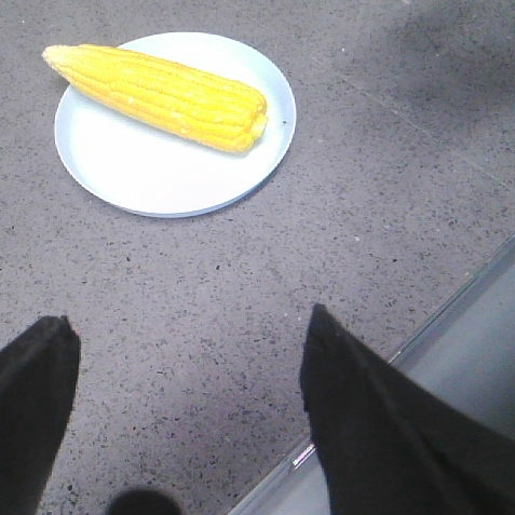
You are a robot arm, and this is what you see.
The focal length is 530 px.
Operator: Starting at the corn in the picture, would you move down or up to reach the plate at 159,178?
Robot: down
Operator: Considering the gripper fingers open to 7 centimeters, is the corn too wide to fit between them? Write 1 for yes and 0 for no.
Robot: 0
Operator: Identify the direction, left or right, in which the corn must move to be horizontally centred in the picture.
Robot: right
